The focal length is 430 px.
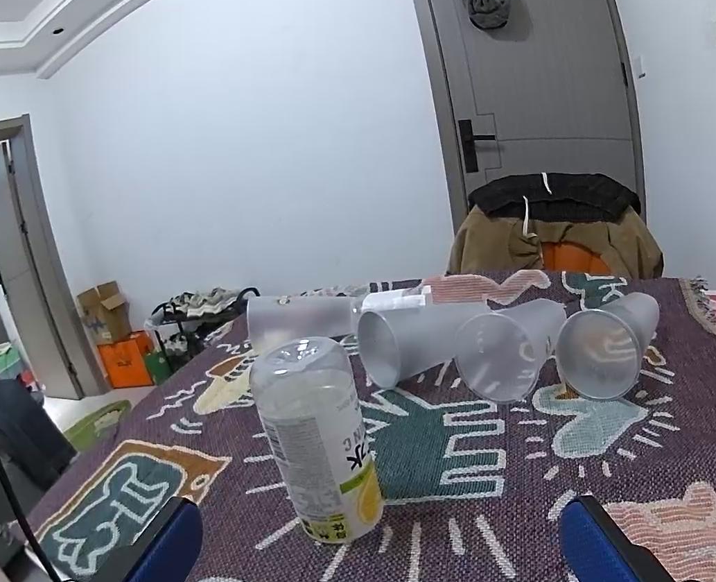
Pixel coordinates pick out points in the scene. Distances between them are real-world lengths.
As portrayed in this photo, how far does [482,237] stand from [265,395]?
105.0cm

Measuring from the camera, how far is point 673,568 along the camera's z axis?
16.2cm

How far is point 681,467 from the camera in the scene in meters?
0.23

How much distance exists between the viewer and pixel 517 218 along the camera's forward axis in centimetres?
115.5

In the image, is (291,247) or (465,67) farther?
(291,247)

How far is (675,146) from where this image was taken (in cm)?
117.8

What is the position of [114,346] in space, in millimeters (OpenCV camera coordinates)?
(-1631, 296, 2518)

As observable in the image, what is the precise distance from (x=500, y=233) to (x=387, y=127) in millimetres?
915

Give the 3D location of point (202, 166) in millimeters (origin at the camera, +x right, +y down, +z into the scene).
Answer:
(-815, -688, 2100)

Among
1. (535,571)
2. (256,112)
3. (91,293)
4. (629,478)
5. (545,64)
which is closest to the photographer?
(535,571)

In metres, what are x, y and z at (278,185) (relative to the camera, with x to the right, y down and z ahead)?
(-0.385, -0.526, 2.039)

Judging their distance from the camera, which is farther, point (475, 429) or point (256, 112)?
point (256, 112)

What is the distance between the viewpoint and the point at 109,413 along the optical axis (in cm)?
229.2

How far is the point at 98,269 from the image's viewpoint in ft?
8.24

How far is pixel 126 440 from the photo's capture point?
0.44 metres

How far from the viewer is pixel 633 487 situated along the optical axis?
0.23m

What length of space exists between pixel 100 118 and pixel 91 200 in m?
0.54

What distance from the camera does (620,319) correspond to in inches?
12.82

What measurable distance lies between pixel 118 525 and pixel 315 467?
0.22 metres

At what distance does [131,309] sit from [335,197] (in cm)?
157.5

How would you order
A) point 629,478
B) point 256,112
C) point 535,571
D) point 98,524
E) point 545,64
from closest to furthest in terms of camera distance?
1. point 535,571
2. point 629,478
3. point 98,524
4. point 545,64
5. point 256,112

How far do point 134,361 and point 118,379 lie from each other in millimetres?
260

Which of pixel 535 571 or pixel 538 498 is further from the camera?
pixel 538 498
